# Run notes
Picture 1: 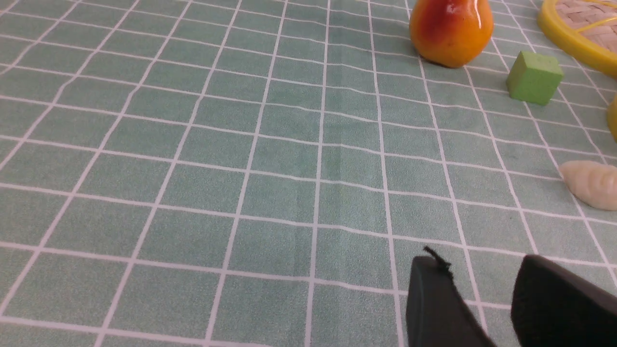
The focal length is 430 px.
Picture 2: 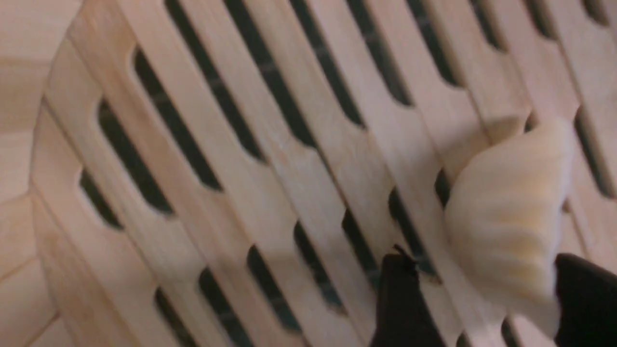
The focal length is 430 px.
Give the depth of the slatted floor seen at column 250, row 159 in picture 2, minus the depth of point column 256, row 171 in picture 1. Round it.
-17 centimeters

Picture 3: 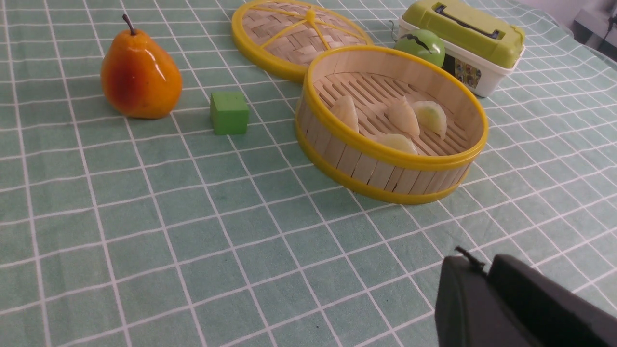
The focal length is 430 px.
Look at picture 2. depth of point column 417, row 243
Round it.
13 centimeters

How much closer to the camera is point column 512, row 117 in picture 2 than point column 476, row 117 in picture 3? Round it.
42 centimeters

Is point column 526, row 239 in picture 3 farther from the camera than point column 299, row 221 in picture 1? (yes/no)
Yes

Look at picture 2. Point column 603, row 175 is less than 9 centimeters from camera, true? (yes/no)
No

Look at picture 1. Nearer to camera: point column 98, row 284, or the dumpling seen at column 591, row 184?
Point column 98, row 284

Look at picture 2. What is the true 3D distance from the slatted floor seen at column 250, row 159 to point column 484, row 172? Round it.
6 centimeters

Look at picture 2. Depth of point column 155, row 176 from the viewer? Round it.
13 centimeters

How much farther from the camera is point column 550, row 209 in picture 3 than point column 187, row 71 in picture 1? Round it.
19 centimeters

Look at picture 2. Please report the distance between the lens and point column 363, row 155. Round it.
13 centimeters

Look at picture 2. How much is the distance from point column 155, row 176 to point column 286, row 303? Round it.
5 centimeters

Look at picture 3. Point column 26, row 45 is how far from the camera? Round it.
52 centimeters

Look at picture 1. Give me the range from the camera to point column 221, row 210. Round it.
27 centimeters

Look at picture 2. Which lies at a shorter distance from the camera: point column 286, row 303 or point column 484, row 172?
Point column 484, row 172

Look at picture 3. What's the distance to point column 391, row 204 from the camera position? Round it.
48 centimeters

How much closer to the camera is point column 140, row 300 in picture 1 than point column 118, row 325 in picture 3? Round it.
10 centimeters

